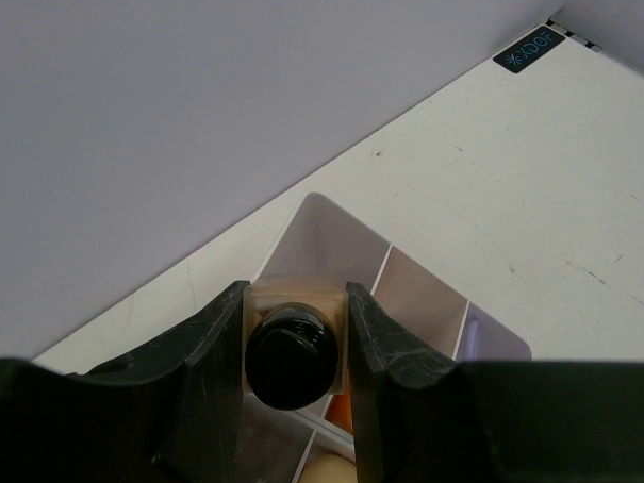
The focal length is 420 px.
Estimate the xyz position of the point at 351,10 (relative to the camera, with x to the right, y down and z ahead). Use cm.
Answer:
(1.9, -14.9, 26.9)

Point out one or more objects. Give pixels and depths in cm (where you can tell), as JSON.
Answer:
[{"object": "beige sponge", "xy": [324, 481], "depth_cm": 19.2}, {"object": "white four-compartment box", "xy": [417, 295], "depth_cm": 23.9}, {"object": "orange tube", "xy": [343, 414]}, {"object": "dark cap", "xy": [292, 348], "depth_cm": 11.1}]

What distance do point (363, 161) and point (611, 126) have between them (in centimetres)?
27.0

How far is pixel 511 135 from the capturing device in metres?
0.421

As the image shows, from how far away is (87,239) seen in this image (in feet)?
0.816

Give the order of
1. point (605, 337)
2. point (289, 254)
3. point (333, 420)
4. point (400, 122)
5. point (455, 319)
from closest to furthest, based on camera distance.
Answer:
point (333, 420), point (289, 254), point (455, 319), point (605, 337), point (400, 122)

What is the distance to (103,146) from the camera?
8.28 inches

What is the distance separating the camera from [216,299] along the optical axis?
12.4cm

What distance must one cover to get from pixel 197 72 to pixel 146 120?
3.7 centimetres

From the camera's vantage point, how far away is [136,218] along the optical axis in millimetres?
266

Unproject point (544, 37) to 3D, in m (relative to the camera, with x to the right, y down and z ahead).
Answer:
(0.270, -0.247, 0.509)

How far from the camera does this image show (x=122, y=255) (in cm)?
28.2

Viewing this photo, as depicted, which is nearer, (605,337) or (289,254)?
(289,254)

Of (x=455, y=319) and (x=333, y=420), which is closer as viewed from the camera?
(x=333, y=420)

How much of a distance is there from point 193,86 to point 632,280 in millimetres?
366

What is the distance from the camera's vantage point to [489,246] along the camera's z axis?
1.158 feet

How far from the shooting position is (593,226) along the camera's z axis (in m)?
0.370

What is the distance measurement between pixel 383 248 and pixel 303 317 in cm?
10.8
